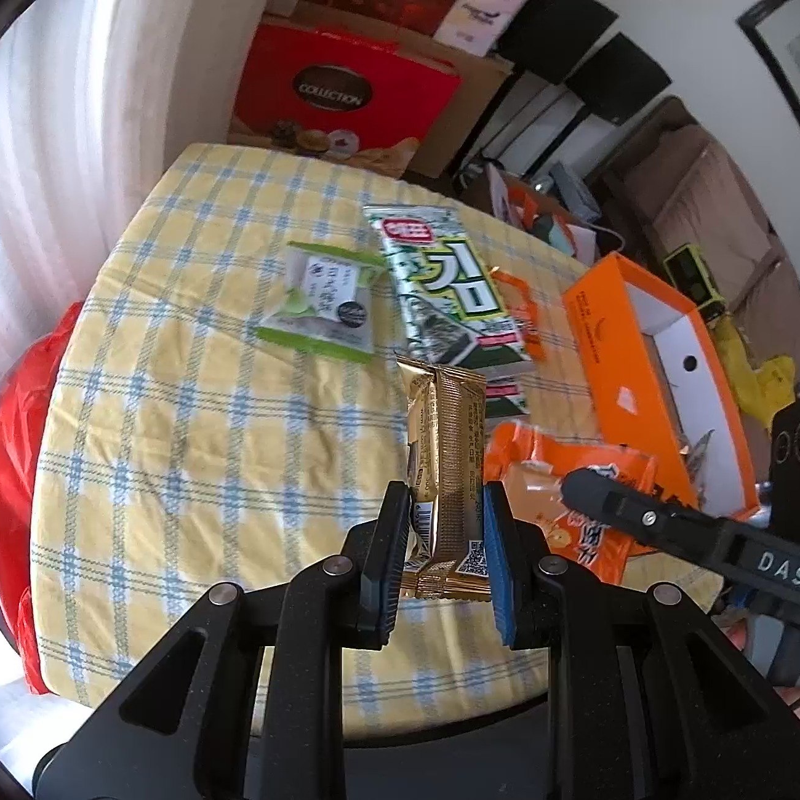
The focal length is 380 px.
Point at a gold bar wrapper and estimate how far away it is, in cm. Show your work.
Location: (445, 565)
Endpoints: (407, 478), (481, 477)
Apparent size = √((481 − 407)² + (478 − 477)²) = 74 px
Real size ≈ 2.4 cm
Distance from the camera = focal length × real size ÷ apparent size = 380 × 2.4 ÷ 74 = 12.3 cm
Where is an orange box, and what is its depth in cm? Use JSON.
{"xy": [619, 306], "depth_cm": 27.9}
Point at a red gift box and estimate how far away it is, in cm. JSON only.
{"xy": [335, 95], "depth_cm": 39.0}
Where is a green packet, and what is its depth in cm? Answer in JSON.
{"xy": [322, 315], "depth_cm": 19.6}
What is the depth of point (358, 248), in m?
0.25
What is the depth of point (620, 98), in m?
0.61
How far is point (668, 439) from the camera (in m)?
0.23
